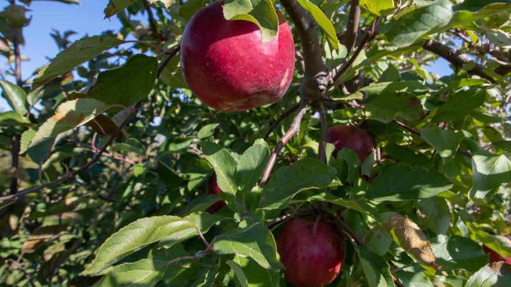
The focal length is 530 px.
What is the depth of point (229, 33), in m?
0.37
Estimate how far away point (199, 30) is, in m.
0.37
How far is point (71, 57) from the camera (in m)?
0.39
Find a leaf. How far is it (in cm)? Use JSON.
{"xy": [147, 237], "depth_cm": 31.1}
